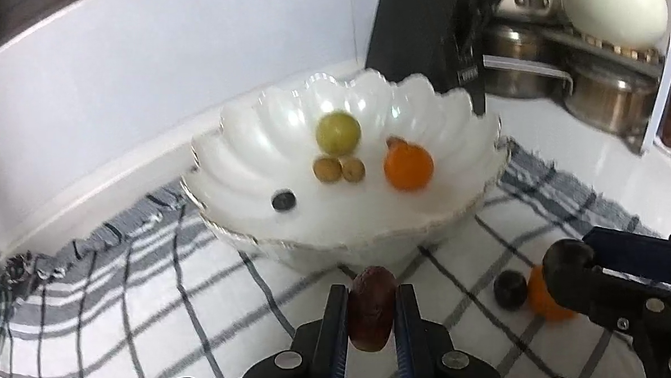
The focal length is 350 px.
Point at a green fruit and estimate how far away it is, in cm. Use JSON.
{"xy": [338, 132], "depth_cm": 34.5}
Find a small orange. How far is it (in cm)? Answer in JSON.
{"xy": [407, 163], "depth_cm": 30.6}
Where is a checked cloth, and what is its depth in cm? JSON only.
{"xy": [142, 305], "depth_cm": 24.1}
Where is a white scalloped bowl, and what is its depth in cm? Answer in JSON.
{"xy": [263, 150], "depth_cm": 36.1}
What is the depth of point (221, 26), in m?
0.337
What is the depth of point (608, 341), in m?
0.194
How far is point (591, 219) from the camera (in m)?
0.285
